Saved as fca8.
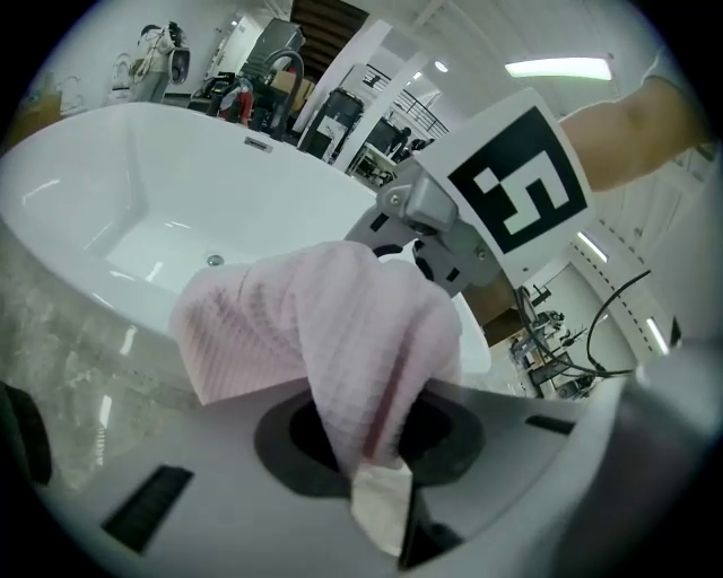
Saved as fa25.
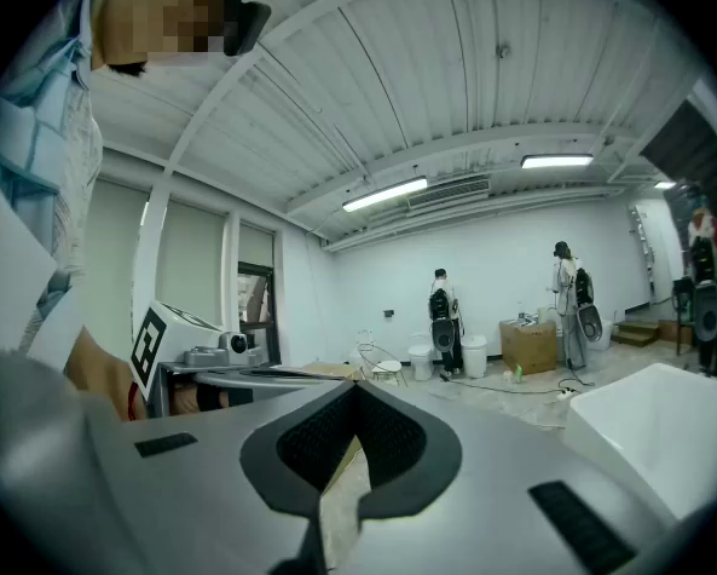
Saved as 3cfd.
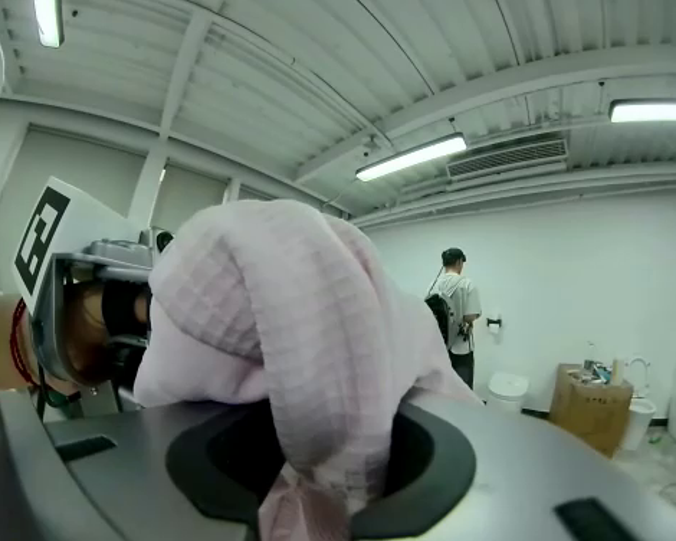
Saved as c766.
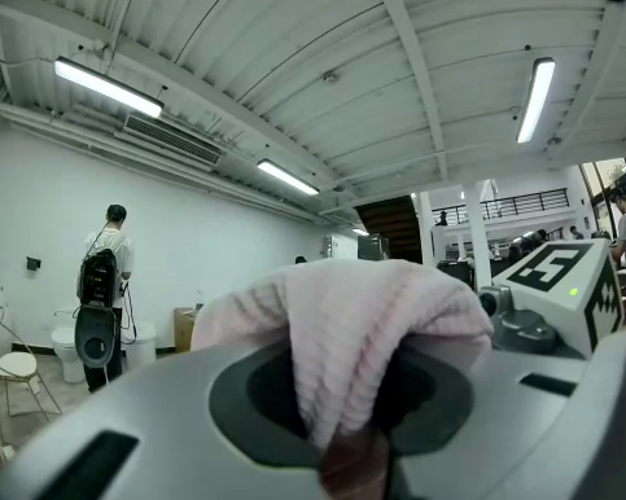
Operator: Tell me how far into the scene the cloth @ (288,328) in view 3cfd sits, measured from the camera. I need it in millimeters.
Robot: Somewhere near 72 mm.
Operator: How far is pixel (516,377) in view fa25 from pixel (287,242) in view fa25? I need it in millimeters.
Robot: I get 3753 mm.
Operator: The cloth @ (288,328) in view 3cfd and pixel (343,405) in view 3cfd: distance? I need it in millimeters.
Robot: My estimate is 36 mm.
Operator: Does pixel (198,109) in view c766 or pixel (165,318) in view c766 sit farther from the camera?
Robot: Pixel (165,318) in view c766 is the more distant one.
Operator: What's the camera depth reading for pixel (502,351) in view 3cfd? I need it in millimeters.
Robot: 2155 mm or so.
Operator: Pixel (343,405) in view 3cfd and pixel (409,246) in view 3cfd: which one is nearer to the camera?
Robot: pixel (343,405) in view 3cfd
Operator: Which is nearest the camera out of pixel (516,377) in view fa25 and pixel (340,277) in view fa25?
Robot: Should be pixel (516,377) in view fa25.
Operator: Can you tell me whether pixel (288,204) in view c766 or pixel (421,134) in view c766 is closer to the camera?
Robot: pixel (421,134) in view c766
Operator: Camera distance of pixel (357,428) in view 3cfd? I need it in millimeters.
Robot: It's about 73 mm away.
